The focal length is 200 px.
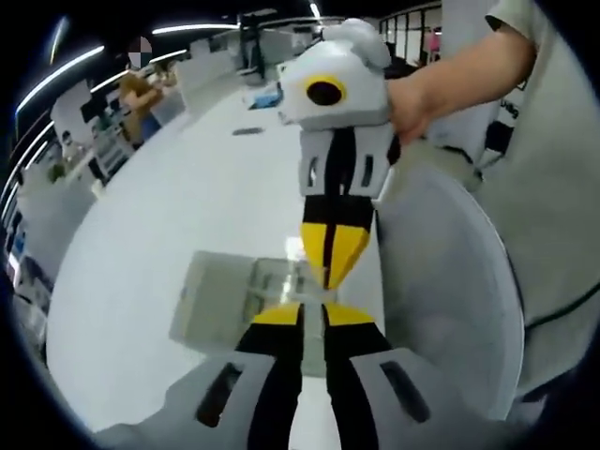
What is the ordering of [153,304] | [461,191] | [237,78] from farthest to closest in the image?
[237,78] > [153,304] > [461,191]

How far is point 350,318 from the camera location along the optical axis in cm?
8.8

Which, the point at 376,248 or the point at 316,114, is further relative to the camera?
the point at 376,248

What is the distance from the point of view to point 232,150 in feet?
1.949

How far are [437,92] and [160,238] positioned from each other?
577mm

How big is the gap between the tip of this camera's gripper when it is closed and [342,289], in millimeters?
193

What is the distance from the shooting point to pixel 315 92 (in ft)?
0.358

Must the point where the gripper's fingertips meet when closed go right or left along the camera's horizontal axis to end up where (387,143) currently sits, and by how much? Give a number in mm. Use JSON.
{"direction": "right", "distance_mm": 60}

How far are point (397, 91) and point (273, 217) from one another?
31.9cm

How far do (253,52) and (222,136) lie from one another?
1.524 meters

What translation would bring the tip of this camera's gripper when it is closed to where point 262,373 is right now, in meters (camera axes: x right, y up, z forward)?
(-0.012, 0.001, -0.077)

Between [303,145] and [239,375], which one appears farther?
[303,145]

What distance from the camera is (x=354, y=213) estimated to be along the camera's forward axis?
132 millimetres

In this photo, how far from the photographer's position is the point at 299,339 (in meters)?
0.073

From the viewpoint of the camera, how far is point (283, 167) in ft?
1.673

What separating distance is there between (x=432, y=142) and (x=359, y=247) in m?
2.853

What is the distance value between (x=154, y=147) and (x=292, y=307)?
1108mm

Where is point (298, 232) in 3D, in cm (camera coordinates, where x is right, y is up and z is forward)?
(-2.0, -2.8, 37.3)

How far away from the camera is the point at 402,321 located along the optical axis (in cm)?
25.8

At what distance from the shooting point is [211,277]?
0.293 meters

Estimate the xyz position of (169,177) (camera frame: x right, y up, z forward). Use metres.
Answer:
(-0.468, 0.135, 0.537)

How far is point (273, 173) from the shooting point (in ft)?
1.619

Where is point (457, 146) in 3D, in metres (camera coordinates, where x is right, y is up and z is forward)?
(2.019, 0.969, 2.015)

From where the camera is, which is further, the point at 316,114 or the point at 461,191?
the point at 461,191

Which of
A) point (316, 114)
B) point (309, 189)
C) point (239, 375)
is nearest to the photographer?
point (239, 375)

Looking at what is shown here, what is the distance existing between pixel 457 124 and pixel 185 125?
276.3 cm

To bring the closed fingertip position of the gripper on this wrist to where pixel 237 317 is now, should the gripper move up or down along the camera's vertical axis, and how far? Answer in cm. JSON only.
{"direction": "down", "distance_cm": 9.0}
